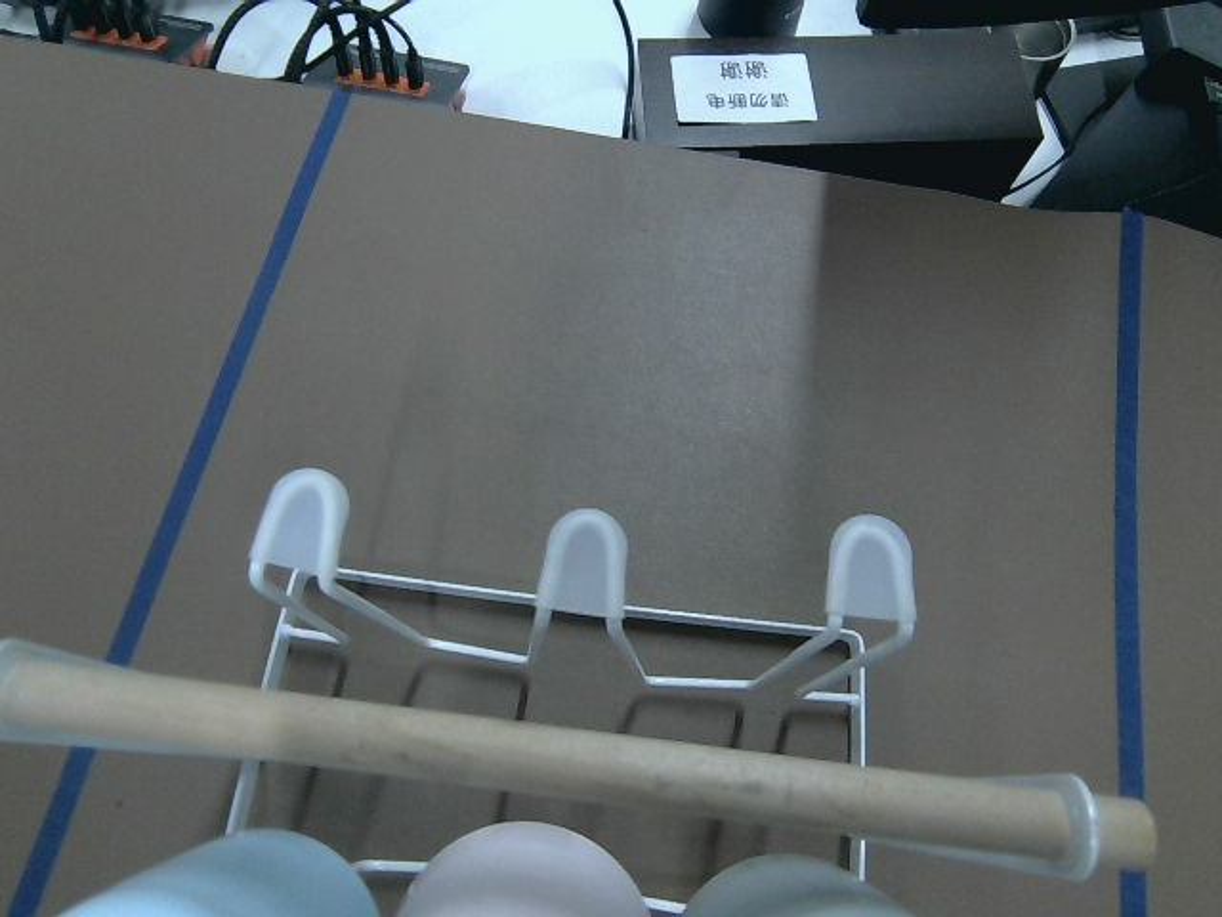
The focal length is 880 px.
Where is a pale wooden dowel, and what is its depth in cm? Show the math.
Location: (90, 705)
Edge pixels: (531, 792), (539, 725)
Apparent size = √((539 − 531)² + (792 − 725)²) = 67 px
True size ≈ 1.3 cm
Depth = focal length × true size ÷ apparent size = 880 × 1.3 ÷ 67 = 17.1 cm
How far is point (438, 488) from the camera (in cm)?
37.9
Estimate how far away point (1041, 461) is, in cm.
39.2
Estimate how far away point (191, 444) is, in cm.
38.3
